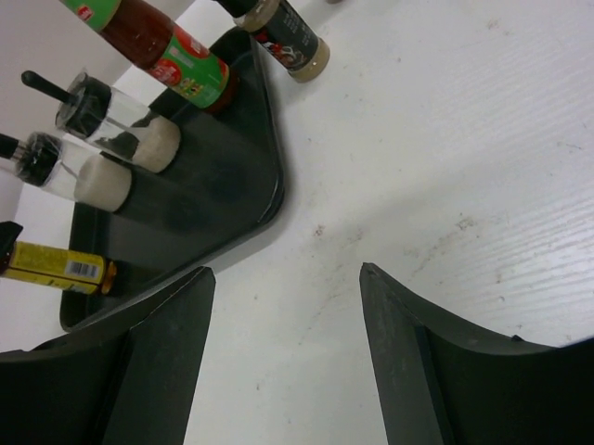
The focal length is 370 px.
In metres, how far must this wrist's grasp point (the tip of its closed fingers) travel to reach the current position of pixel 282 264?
0.123

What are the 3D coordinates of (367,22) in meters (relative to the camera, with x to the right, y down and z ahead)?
(0.056, -0.165, 0.294)

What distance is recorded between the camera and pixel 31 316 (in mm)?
539

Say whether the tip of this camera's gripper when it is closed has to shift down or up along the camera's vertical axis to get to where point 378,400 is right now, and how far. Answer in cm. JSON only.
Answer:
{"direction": "down", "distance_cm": 7.8}

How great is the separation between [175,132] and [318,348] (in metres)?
0.298

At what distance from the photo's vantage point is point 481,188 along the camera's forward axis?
0.659 feet

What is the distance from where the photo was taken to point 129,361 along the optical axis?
77 mm

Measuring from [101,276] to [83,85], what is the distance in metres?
0.200

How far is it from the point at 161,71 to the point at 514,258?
12.40 inches

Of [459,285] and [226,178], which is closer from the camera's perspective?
[459,285]

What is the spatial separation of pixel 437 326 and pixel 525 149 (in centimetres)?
15.7

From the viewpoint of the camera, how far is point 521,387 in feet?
0.156

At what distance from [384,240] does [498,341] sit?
15.8 cm

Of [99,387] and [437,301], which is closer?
[99,387]

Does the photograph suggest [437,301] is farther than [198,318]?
Yes

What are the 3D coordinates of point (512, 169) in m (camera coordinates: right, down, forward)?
(0.115, -0.030, 0.194)

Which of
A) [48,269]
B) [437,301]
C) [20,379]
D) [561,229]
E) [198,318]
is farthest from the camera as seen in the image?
[48,269]

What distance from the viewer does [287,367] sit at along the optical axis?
243mm

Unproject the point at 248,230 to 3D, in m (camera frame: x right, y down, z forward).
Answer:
(-0.038, 0.003, 0.274)

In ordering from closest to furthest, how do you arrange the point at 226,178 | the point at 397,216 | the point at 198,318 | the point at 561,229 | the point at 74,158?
the point at 198,318
the point at 561,229
the point at 397,216
the point at 226,178
the point at 74,158

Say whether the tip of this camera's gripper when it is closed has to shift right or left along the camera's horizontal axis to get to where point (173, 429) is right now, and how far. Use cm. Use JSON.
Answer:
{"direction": "left", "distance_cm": 3.0}

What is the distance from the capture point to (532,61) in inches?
8.05

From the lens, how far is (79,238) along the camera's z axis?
0.472 metres

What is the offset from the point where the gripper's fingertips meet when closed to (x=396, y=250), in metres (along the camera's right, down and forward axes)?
(0.064, -0.004, 0.072)

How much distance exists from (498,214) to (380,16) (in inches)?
7.52

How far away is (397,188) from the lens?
0.763 feet

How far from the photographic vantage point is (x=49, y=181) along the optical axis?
0.397 metres
